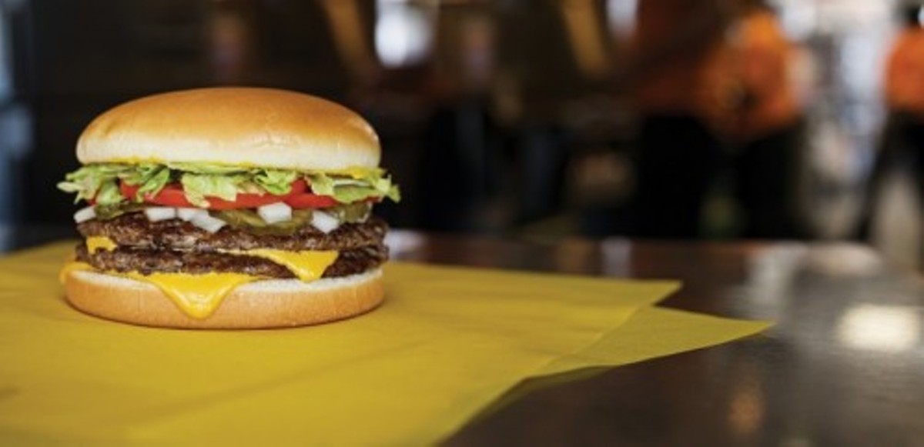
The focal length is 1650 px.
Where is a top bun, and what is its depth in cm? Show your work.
Position in the image: (232, 132)
Edge pixels: (85, 129), (373, 132)
Apparent size = √((373 − 85)² + (132 − 129)²) = 288 px
True size ≈ 9.8 cm
Distance from the camera = focal length × true size ÷ apparent size = 1650 × 9.8 ÷ 288 = 56.1 cm
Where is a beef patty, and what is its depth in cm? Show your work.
Position in the image: (207, 248)
Edge pixels: (79, 245), (387, 248)
Apparent size = √((387 − 79)² + (248 − 245)²) = 308 px
True size ≈ 10.4 cm
Distance from the camera = focal length × true size ÷ apparent size = 1650 × 10.4 ÷ 308 = 55.7 cm
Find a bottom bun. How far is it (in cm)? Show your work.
Position in the image: (232, 307)
Edge pixels: (66, 298), (379, 301)
Apparent size = √((379 − 66)² + (301 − 298)²) = 313 px
True size ≈ 10.6 cm
Distance from the camera = focal length × true size ÷ apparent size = 1650 × 10.6 ÷ 313 = 55.9 cm
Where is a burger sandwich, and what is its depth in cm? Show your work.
Position in the image: (227, 212)
Edge pixels: (75, 218), (396, 198)
Apparent size = √((396 − 75)² + (218 − 198)²) = 322 px
True size ≈ 10.9 cm
Distance from the camera = focal length × true size ÷ apparent size = 1650 × 10.9 ÷ 322 = 55.9 cm
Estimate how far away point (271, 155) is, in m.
0.56
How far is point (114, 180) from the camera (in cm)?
57.9
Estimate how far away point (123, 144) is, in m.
0.56
